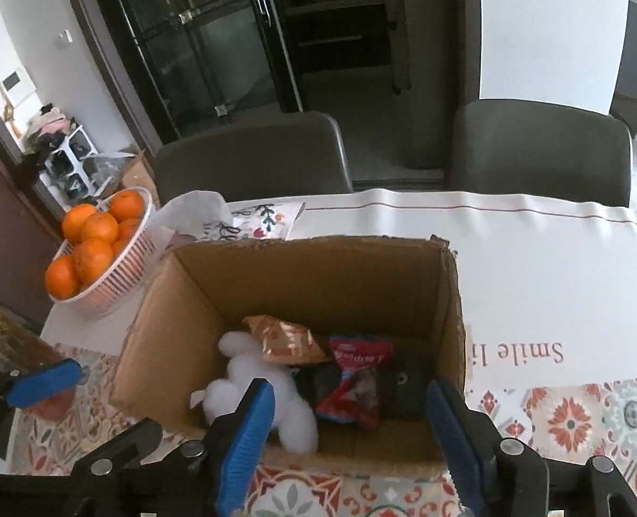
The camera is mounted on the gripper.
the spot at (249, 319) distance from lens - 0.315 m
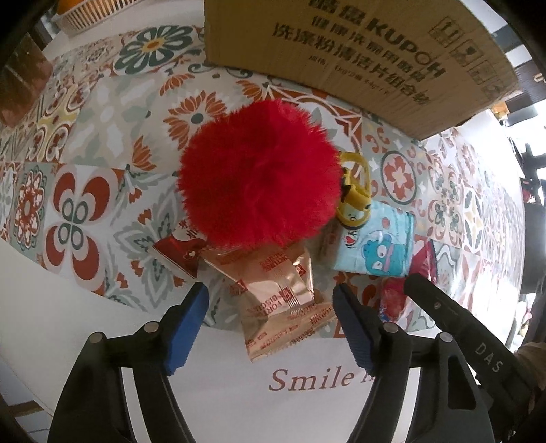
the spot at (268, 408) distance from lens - 0.138 m
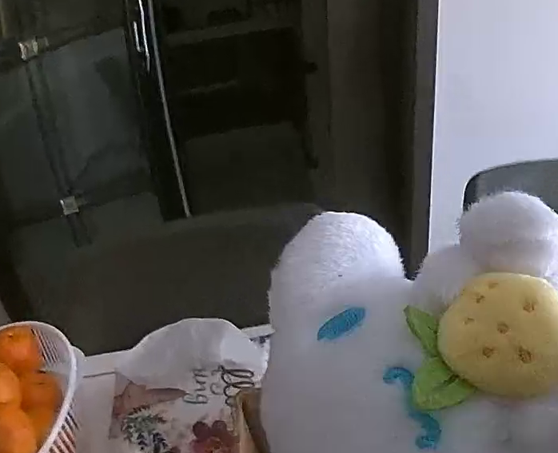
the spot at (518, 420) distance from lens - 0.075 m
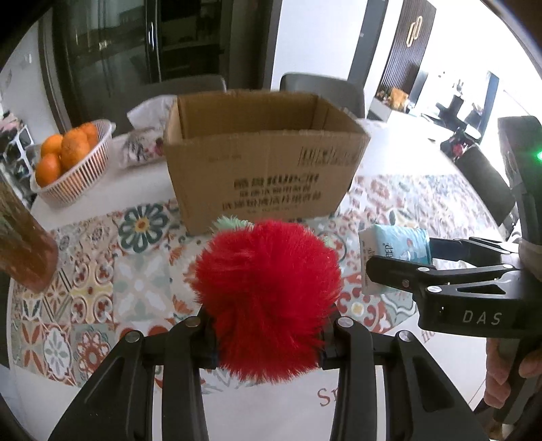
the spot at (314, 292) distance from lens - 0.078 m
